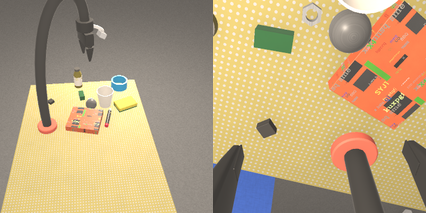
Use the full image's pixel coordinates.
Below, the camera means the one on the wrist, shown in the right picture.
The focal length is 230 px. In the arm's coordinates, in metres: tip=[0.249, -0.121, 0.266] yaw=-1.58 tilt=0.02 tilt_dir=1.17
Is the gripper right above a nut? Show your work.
Nut: pixel (314, 20)
Spot straight below the gripper: (309, 19)
Offset right in the image ≈ 0.007 m
Offset up in the image ≈ 0.001 m
Image right, in the arm's axes = (cos(yaw), sin(yaw)) = (cos(-1.58), sin(-1.58)) = (-0.009, -1.000)
Image up, in the arm's axes = (-sin(yaw), cos(yaw)) = (1.000, -0.009)
Move = offset right × image right + offset up × image up = 0.007 × (-0.009, -1.000) + 0.001 × (1.000, -0.009) = (0.001, -0.007) m
Target = tip + move = (0.249, -0.121) + (0.001, -0.007) = (0.250, -0.128) m
Distance to move = √(0.001² + (-0.007)²) = 0.007 m
Lined up (within 0.02 m)? 0.007 < 0.02, so yes
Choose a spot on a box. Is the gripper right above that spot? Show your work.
Box: pixel (398, 66)
Spot straight below the gripper: (309, 19)
Offset right in the image ≈ 0.130 m
Offset up in the image ≈ -0.061 m
Image right, in the arm's axes = (cos(yaw), sin(yaw)) = (cos(-1.58), sin(-1.58)) = (-0.009, -1.000)
Image up, in the arm's axes = (-sin(yaw), cos(yaw)) = (1.000, -0.009)
Move = offset right × image right + offset up × image up = 0.130 × (-0.009, -1.000) + (-0.061) × (1.000, -0.009) = (-0.062, -0.129) m
Target = tip + move = (0.249, -0.121) + (-0.062, -0.129) = (0.187, -0.250) m
Distance to move = √((-0.062)² + (-0.129)²) = 0.143 m
Lined up (within 0.02 m)? 0.143 ≥ 0.02, so no
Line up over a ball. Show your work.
Ball: pixel (350, 31)
Spot straight below the gripper: (309, 19)
Offset right in the image ≈ 0.048 m
Offset up in the image ≈ -0.003 m
Image right, in the arm's axes = (cos(yaw), sin(yaw)) = (cos(-1.58), sin(-1.58)) = (-0.009, -1.000)
Image up, in the arm's axes = (-sin(yaw), cos(yaw)) = (1.000, -0.009)
Move = offset right × image right + offset up × image up = 0.048 × (-0.009, -1.000) + (-0.003) × (1.000, -0.009) = (-0.003, -0.048) m
Target = tip + move = (0.249, -0.121) + (-0.003, -0.048) = (0.246, -0.169) m
Distance to move = √((-0.003)² + (-0.048)²) = 0.048 m
Lined up to begin with (within 0.02 m)? 0.048 ≥ 0.02, so no
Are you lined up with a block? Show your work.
Block: pixel (273, 38)
Spot straight below the gripper: (309, 19)
Offset right in the image ≈ -0.050 m
Offset up in the image ≈ -0.020 m
Image right, in the arm's axes = (cos(yaw), sin(yaw)) = (cos(-1.58), sin(-1.58)) = (-0.009, -1.000)
Image up, in the arm's axes = (-sin(yaw), cos(yaw)) = (1.000, -0.009)
Move = offset right × image right + offset up × image up = -0.050 × (-0.009, -1.000) + (-0.020) × (1.000, -0.009) = (-0.020, 0.050) m
Target = tip + move = (0.249, -0.121) + (-0.020, 0.050) = (0.229, -0.071) m
Distance to move = √((-0.020)² + 0.050²) = 0.054 m
Lined up (within 0.02 m)? 0.054 ≥ 0.02, so no
